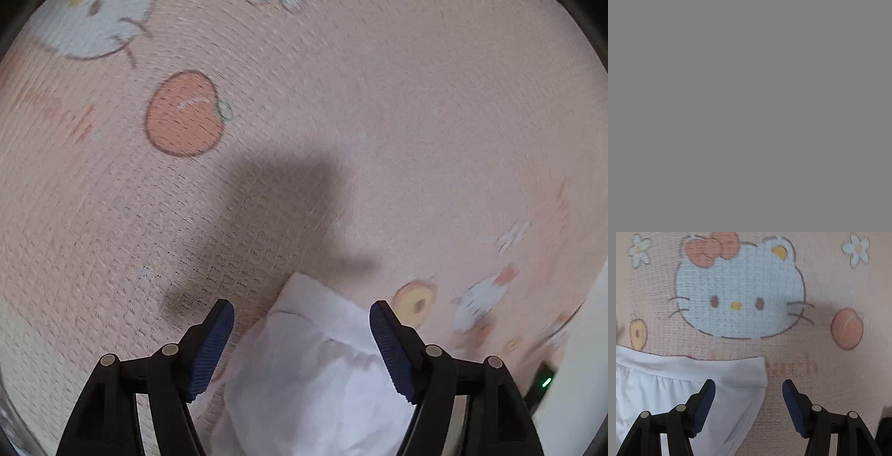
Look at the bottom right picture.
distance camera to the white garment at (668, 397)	6.1 inches
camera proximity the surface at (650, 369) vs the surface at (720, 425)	the surface at (720, 425)
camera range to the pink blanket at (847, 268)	5.4 inches
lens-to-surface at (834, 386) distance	6.2 inches
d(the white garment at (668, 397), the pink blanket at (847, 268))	13.1 inches
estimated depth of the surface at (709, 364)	6.8 inches
